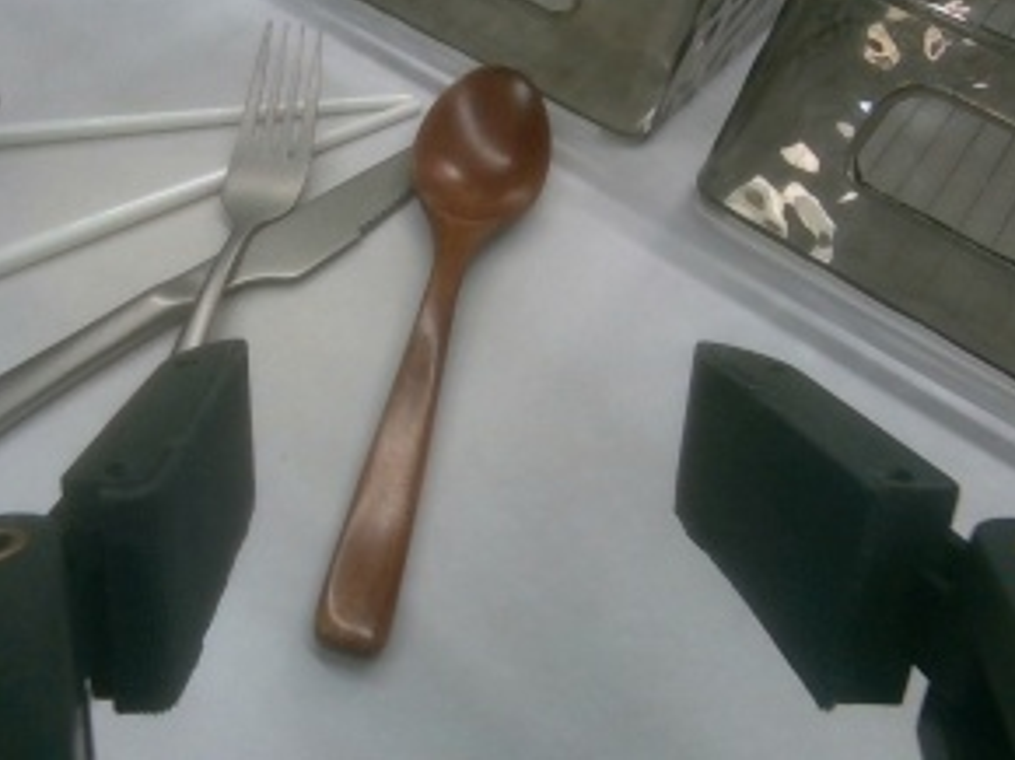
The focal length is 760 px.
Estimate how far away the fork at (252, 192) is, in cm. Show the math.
Real size ~ 2.1 cm
Edges: (225, 185), (292, 203)
Apparent size = sqrt((292 - 225)**2 + (203 - 185)**2) = 69 px
Depth = focal length * real size / apparent size = 760 * 2.1 / 69 = 23.1 cm
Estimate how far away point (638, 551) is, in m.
0.173
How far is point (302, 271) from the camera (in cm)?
21.1
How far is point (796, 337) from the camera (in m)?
0.210
